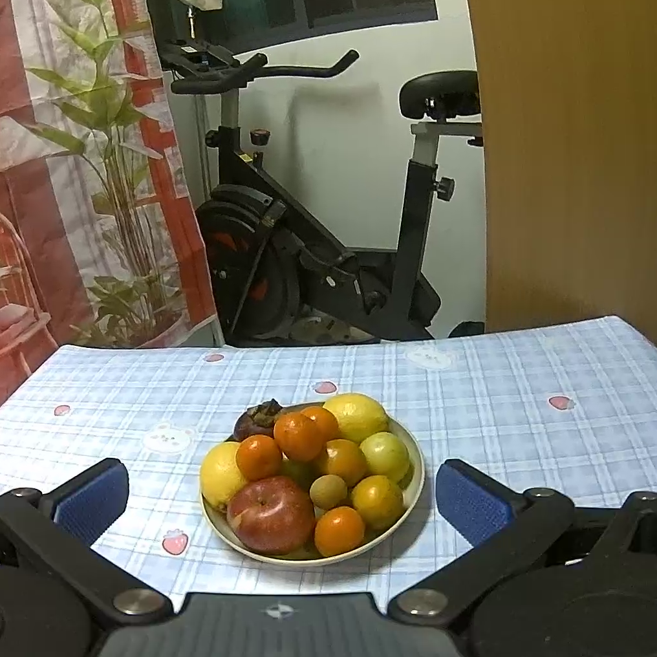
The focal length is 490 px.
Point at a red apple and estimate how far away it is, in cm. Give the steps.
Pixel: (271, 514)
Edge pixels: (231, 528), (314, 507)
Span in the image = √((314 − 231)² + (528 − 507)²) = 86 px
Real span ≈ 6.2 cm
Depth = focal length × real span / span in the image = 490 × 6.2 / 86 = 35.3 cm
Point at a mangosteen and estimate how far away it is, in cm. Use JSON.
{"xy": [258, 421], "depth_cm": 42.6}
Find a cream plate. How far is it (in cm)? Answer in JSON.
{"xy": [417, 467], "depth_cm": 38.9}
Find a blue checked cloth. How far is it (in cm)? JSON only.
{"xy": [510, 394], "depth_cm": 47.5}
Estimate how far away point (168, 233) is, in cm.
126.9
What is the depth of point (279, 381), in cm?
58.3
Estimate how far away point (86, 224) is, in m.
1.08
